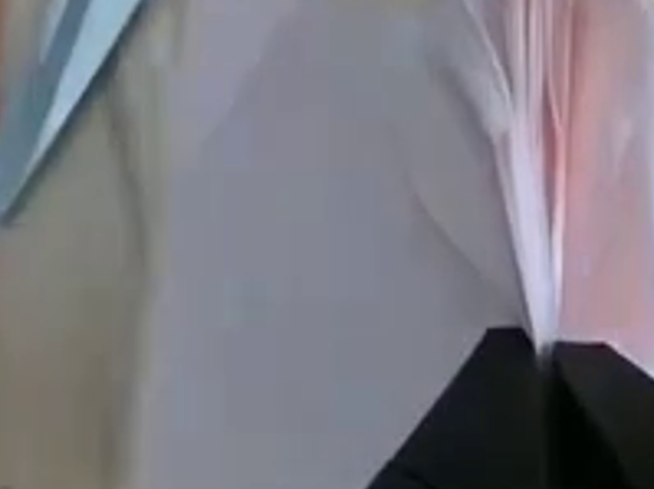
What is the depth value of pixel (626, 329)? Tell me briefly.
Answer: I'd say 11.7 centimetres.
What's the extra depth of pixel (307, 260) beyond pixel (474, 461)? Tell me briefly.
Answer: by 7.7 centimetres
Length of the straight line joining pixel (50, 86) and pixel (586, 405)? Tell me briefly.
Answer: It's about 10.5 centimetres.
